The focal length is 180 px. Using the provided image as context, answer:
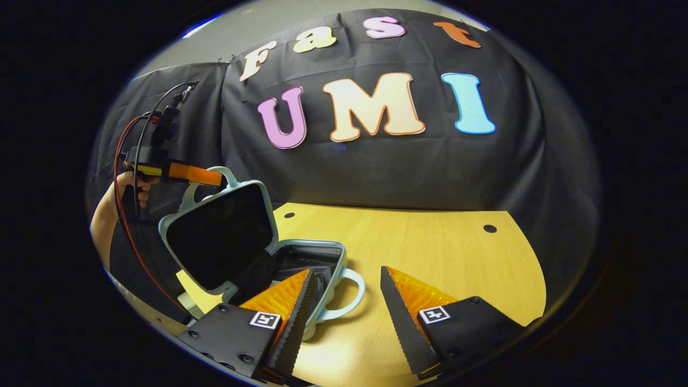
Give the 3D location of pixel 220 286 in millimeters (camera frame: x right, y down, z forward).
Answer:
(-269, 216, 252)

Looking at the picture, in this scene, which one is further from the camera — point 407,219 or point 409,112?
point 407,219

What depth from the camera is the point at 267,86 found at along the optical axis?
0.624m

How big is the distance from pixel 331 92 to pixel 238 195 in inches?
22.41

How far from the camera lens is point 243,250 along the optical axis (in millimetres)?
343

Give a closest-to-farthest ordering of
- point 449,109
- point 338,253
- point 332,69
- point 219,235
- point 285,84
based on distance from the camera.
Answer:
point 219,235 → point 338,253 → point 449,109 → point 332,69 → point 285,84

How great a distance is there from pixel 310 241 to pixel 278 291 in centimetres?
36.5

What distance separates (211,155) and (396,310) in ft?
3.817

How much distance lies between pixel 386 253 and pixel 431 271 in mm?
149

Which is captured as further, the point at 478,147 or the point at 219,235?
the point at 478,147

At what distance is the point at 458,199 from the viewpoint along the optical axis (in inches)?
23.22

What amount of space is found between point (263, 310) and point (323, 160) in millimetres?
693

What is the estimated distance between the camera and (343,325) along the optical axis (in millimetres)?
264

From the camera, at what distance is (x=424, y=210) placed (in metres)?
0.666

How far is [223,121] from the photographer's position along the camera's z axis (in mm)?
782

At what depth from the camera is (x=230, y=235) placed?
12.12 inches

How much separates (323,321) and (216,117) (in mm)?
1246

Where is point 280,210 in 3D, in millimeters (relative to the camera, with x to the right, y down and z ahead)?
(-329, 73, 846)

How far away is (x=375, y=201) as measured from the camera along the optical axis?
2.387ft

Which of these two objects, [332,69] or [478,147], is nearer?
[478,147]

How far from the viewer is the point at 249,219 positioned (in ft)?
1.184

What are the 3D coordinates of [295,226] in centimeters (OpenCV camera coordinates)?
(-20.1, 13.1, 68.3)

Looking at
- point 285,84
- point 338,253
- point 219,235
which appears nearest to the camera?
point 219,235
